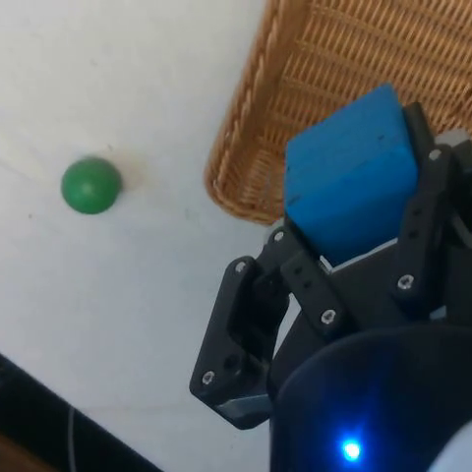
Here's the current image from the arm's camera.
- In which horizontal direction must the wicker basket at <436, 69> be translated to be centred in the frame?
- left
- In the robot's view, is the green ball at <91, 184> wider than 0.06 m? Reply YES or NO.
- NO
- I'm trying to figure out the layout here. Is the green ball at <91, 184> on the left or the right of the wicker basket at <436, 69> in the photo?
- left
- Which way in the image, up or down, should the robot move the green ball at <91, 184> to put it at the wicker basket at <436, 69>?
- up
